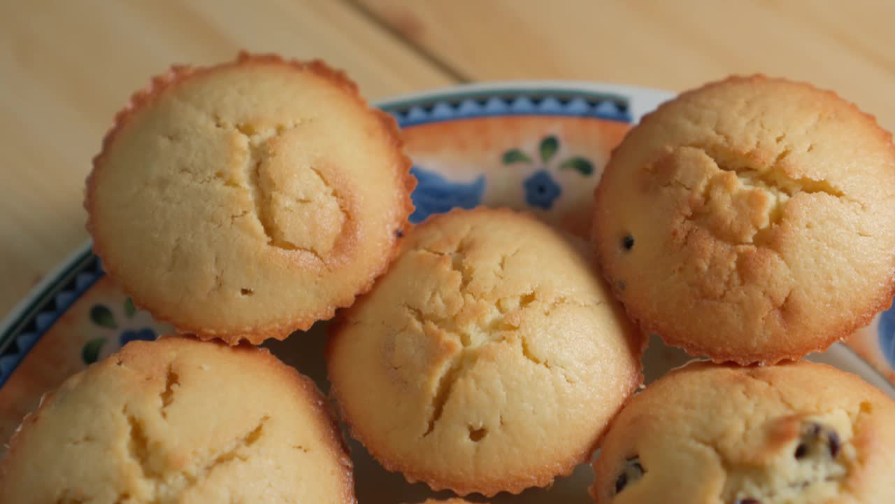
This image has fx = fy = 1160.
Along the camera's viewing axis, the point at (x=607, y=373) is 248 mm out.
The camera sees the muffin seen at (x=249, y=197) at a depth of 246 mm.
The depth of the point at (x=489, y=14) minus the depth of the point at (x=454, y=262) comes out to 70 mm.
